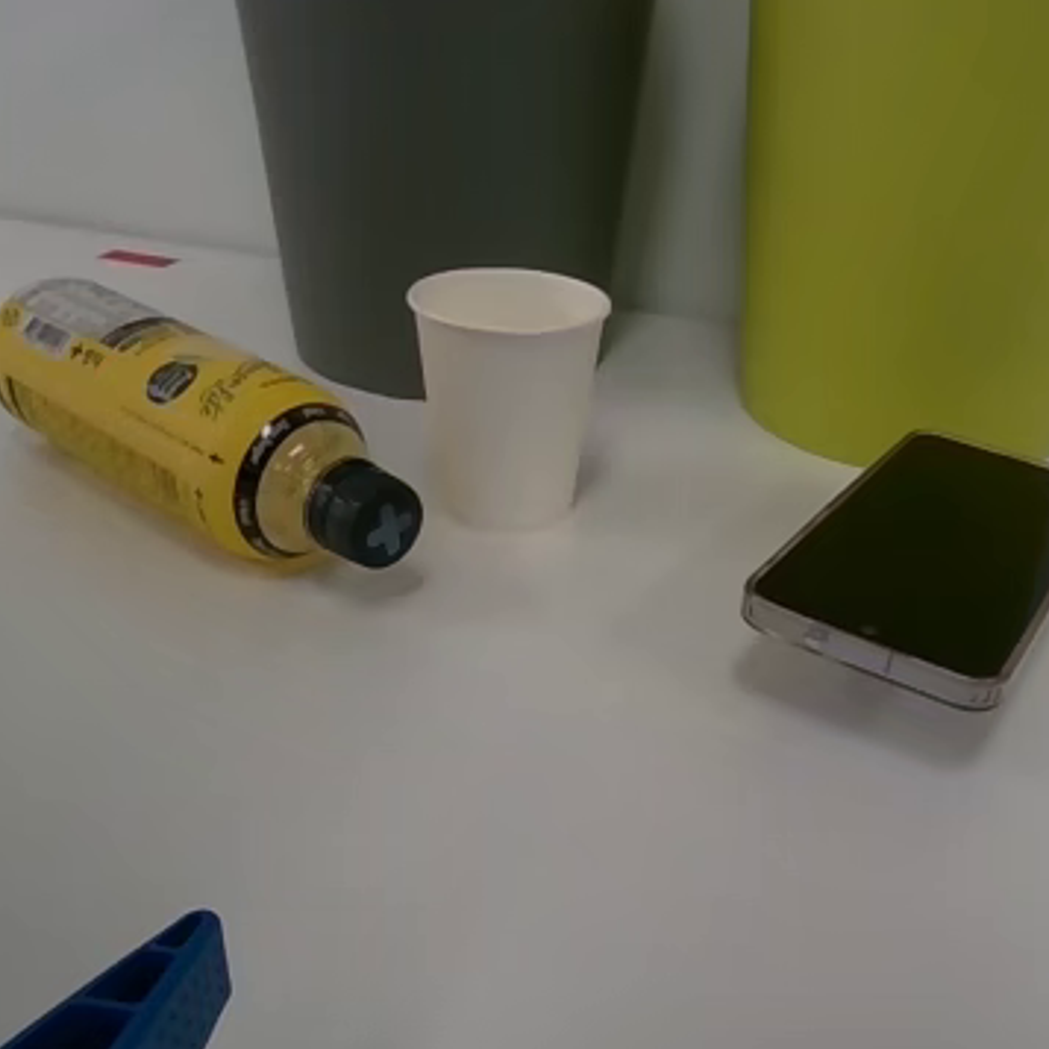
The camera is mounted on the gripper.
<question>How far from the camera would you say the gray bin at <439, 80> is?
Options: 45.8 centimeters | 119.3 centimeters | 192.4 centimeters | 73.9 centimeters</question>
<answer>45.8 centimeters</answer>
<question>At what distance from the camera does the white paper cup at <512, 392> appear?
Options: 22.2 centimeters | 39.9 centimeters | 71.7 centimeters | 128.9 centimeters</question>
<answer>39.9 centimeters</answer>
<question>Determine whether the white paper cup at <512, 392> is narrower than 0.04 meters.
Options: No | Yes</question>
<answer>No</answer>
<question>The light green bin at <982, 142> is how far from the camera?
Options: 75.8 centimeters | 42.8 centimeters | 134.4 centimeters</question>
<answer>42.8 centimeters</answer>
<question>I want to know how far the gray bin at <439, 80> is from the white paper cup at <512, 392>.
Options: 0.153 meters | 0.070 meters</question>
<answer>0.153 meters</answer>
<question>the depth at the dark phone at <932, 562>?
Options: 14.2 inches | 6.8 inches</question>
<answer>14.2 inches</answer>
